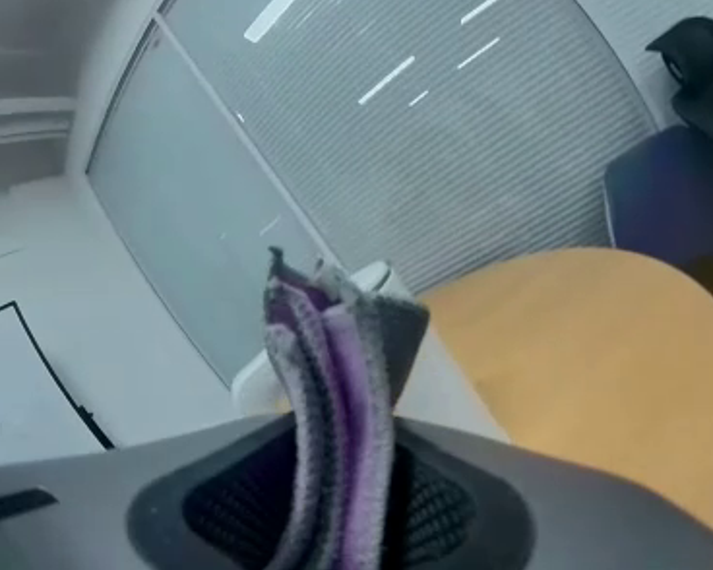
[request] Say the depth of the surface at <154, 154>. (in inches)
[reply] About 44.4 inches
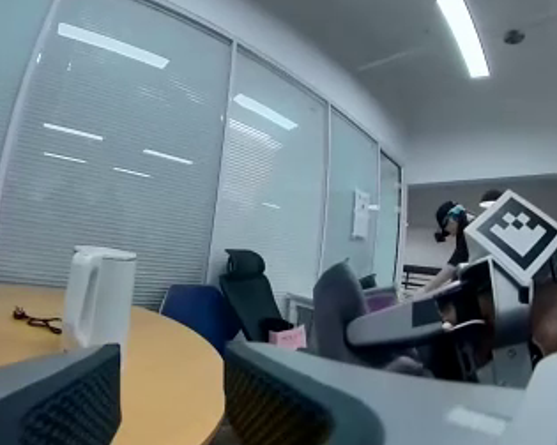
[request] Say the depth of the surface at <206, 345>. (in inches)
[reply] About 28.9 inches
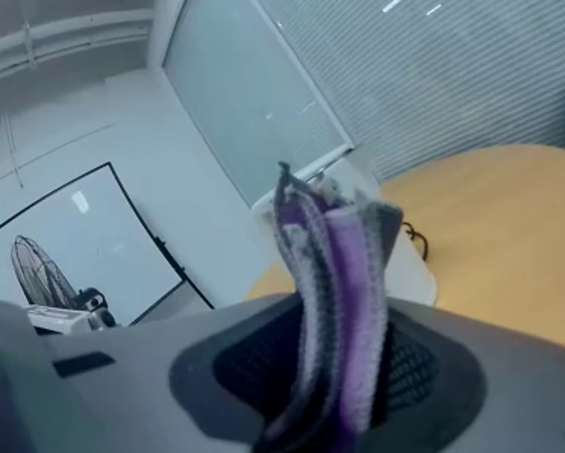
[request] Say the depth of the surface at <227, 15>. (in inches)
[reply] About 37.5 inches
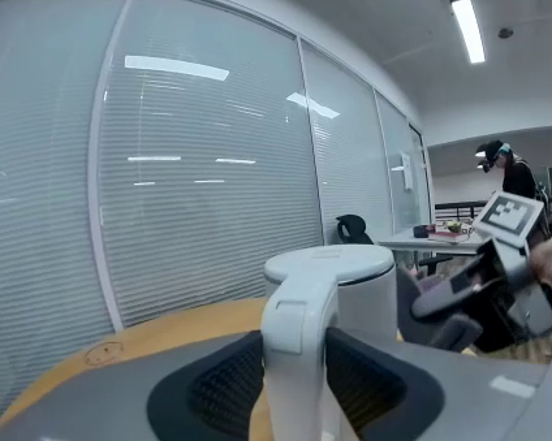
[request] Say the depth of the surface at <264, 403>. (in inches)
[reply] About 10.1 inches
